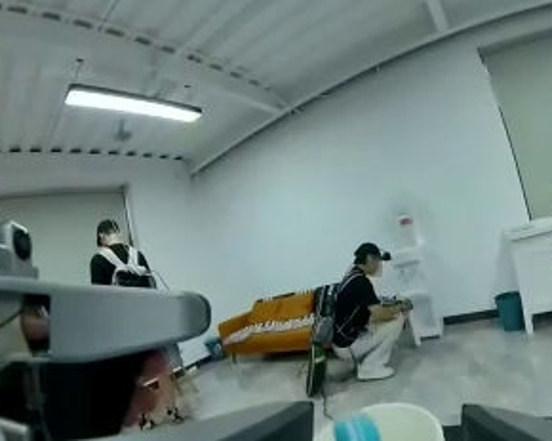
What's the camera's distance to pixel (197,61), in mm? 2603 millimeters
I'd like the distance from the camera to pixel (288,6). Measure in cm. 212.1 centimeters
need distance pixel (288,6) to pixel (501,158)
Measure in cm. 215.6 centimeters
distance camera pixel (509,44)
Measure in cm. 192.9 centimeters
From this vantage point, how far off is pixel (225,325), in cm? 363.4 centimeters
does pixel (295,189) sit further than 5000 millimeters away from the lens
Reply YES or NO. NO
